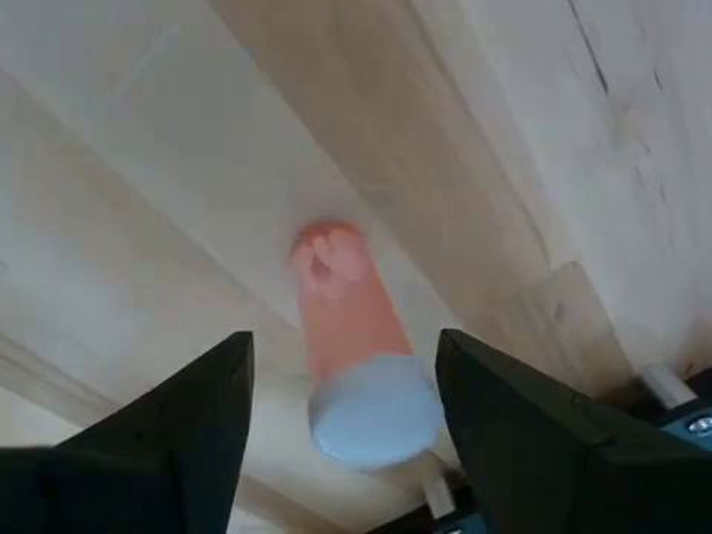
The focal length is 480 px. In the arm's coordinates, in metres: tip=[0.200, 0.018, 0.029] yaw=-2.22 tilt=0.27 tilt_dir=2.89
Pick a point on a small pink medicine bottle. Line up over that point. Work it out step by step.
Small pink medicine bottle: pixel (338, 310)
Where the gripper would land: (347, 351)
Error right in the image ≈ -0.001 m
Error up in the image ≈ 0.004 m
Image right, in the arm's axes = (cos(yaw), sin(yaw)) = (cos(-2.22), sin(-2.22)) = (-0.605, -0.797)
Image up, in the arm's axes = (-sin(yaw), cos(yaw)) = (0.797, -0.605)
Move = error right * image right + error up * image up = -0.001 * (-0.605, -0.797) + 0.004 * (0.797, -0.605) = (0.004, -0.002) m
New position = tip + move = (0.200, 0.018) + (0.004, -0.002) = (0.204, 0.016) m
Distance to move = sqrt(0.004^2 + (-0.002)^2) = 0.004 m
Lined up before moving (within 0.02 m)? 0.004 < 0.02, so yes
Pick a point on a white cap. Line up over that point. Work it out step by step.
White cap: pixel (374, 411)
Where the gripper would land: (347, 351)
Error right in the image ≈ 0.001 m
Error up in the image ≈ 0.003 m
Image right, in the arm's axes = (cos(yaw), sin(yaw)) = (cos(-2.22), sin(-2.22)) = (-0.605, -0.797)
Image up, in the arm's axes = (-sin(yaw), cos(yaw)) = (0.797, -0.605)
Move = error right * image right + error up * image up = 0.001 * (-0.605, -0.797) + 0.003 * (0.797, -0.605) = (0.002, -0.003) m
New position = tip + move = (0.200, 0.018) + (0.002, -0.003) = (0.202, 0.015) m
Distance to move = sqrt(0.002^2 + (-0.003)^2) = 0.004 m
Lined up before moving (within 0.02 m)? 0.004 < 0.02, so yes
